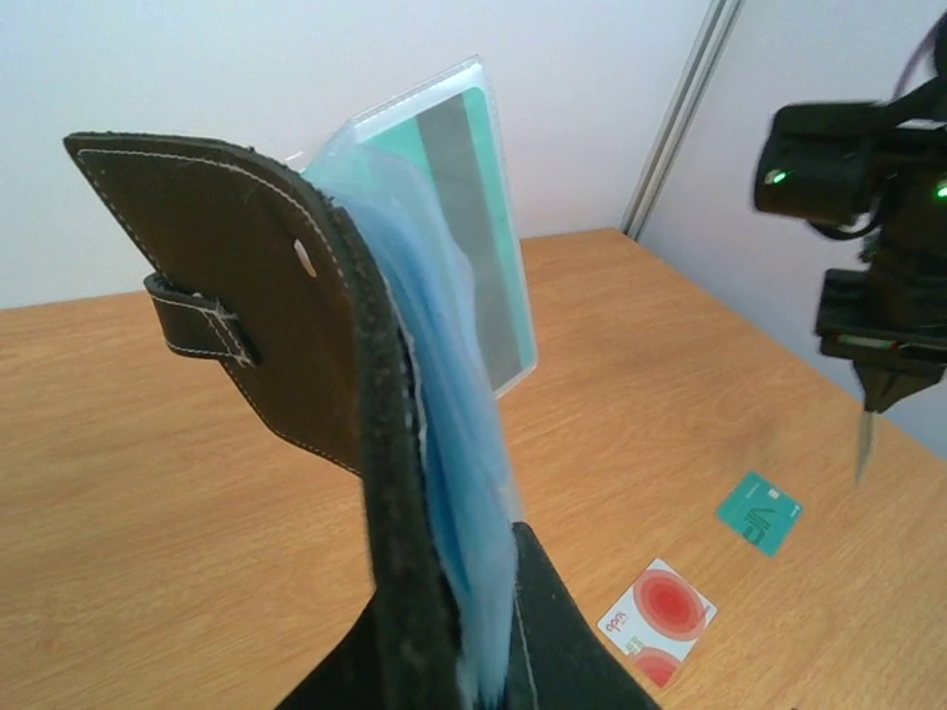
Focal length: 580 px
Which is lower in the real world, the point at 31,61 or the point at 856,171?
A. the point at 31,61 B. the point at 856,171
A.
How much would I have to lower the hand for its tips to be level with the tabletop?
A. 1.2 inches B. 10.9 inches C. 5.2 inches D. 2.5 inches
B.
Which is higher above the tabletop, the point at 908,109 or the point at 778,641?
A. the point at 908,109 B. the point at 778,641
A.
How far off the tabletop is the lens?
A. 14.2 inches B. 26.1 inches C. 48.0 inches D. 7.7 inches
A.
